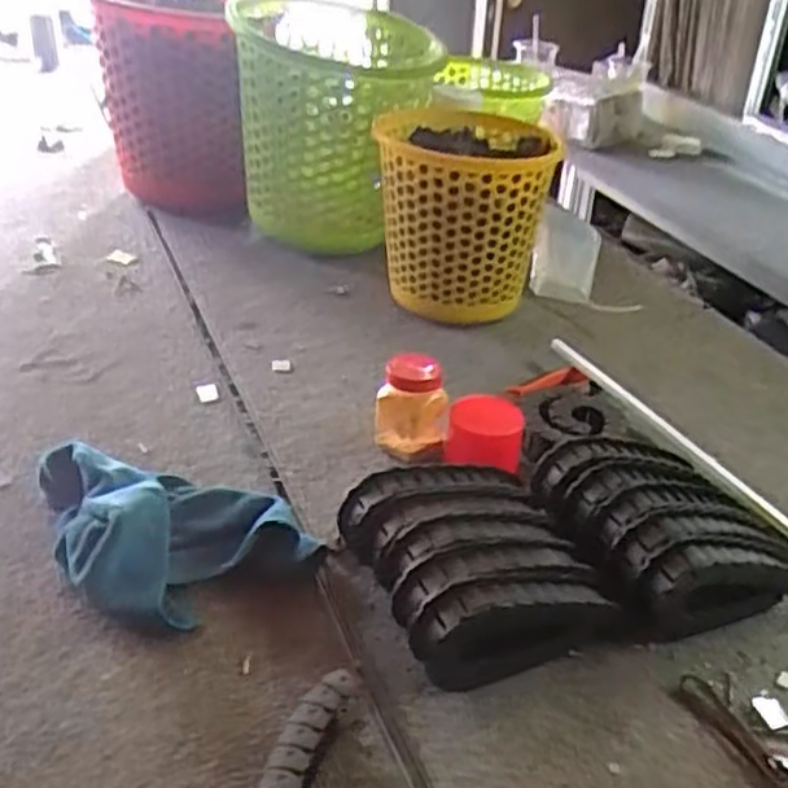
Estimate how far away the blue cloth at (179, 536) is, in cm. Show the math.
Edge pixels: (37, 476), (322, 553)
Real span ≈ 21.1 cm
Apparent span = sqrt((322 - 37)^2 + (553 - 476)^2) = 295 px
Focal length ≈ 880 px
Depth = focal length * real span / apparent span = 880 * 21.1 / 295 = 62.9 cm
